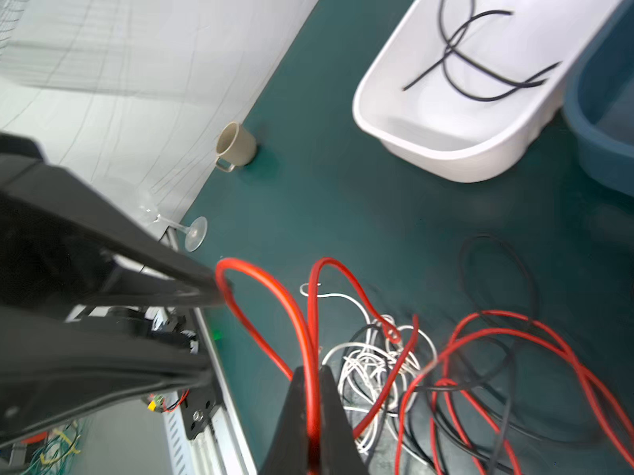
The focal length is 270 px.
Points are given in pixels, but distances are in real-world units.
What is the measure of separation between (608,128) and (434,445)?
0.828 feet

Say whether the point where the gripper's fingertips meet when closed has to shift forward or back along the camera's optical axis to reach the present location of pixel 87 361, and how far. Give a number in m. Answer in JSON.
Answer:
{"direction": "back", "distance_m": 0.018}

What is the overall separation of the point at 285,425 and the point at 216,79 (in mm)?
616

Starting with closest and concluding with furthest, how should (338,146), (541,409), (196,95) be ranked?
(541,409)
(338,146)
(196,95)

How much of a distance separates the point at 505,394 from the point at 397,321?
3.40 inches

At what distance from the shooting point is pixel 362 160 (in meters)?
0.333

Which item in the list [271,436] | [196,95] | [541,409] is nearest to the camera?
[541,409]

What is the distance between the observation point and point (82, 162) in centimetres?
47.5

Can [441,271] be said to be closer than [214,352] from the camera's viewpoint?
Yes

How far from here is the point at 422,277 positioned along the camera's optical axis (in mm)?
246

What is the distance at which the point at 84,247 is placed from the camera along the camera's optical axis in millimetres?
108

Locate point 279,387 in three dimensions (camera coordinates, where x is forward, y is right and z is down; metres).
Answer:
(0.303, -0.042, 0.157)

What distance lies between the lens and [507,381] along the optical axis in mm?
191

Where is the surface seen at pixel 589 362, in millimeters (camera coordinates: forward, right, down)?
(171, 169, 73)

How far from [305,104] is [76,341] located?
0.444 metres

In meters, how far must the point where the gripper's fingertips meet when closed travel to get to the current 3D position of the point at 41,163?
0.129

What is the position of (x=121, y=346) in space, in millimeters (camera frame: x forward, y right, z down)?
(83, -61, 32)

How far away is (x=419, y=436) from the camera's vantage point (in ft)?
0.695

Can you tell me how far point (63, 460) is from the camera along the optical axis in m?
0.544

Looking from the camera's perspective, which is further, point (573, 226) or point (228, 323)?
point (228, 323)

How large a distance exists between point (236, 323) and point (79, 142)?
420 millimetres

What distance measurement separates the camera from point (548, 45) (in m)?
0.240

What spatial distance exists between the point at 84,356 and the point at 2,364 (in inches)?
0.64

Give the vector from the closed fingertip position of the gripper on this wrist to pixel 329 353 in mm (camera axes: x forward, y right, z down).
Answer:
(182, 16, 64)

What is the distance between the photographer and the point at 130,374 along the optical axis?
0.088 metres

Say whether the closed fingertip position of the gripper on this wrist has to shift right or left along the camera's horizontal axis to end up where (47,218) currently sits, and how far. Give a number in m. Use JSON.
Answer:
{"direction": "left", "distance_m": 0.095}
